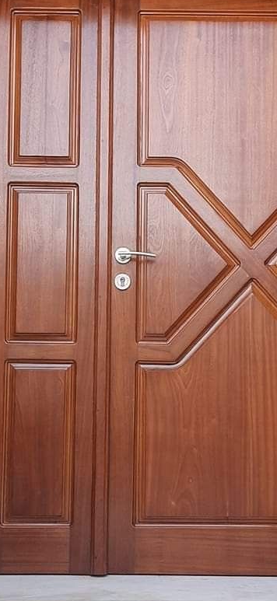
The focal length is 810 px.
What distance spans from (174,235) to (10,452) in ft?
2.97

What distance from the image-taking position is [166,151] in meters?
2.78

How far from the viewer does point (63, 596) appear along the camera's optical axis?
92.4 inches

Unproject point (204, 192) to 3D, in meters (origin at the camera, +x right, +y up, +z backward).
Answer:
(0.22, 0.36, -2.77)

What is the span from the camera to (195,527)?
103 inches

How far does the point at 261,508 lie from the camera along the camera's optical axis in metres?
2.63

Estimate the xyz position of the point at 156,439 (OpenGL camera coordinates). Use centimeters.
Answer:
(6, -46, -267)

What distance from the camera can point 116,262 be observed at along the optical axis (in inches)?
108

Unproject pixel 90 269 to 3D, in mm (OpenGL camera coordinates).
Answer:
(-160, 103, -2739)

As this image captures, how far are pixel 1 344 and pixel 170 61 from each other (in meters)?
1.11

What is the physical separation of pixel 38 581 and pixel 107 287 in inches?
38.2

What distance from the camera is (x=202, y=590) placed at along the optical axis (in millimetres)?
2418

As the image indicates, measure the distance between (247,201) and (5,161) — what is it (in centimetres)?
83

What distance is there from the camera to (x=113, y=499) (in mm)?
2637

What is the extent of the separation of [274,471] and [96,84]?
4.67ft

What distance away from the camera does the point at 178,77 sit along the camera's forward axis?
9.21 ft

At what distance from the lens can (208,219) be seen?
275 centimetres

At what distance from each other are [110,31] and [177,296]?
92 centimetres
